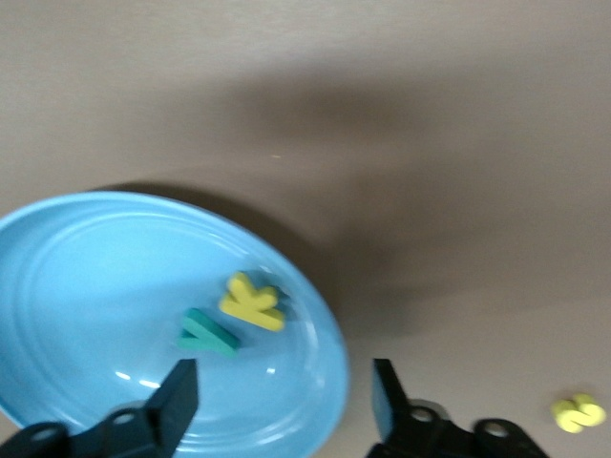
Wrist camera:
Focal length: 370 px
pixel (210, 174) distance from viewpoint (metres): 0.170
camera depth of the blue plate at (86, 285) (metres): 0.188
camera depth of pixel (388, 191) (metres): 0.170
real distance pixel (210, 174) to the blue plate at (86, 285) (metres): 0.090
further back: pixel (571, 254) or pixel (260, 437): pixel (260, 437)
